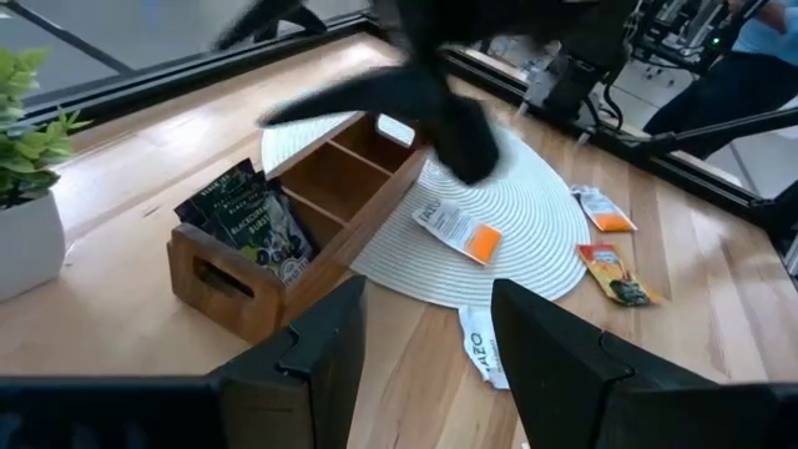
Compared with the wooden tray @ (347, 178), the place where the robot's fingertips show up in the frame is lower.
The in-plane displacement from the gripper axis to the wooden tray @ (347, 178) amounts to 58 mm to the left and 23 mm down.
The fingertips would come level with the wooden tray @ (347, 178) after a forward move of 245 mm.
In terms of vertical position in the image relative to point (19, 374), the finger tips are further up.
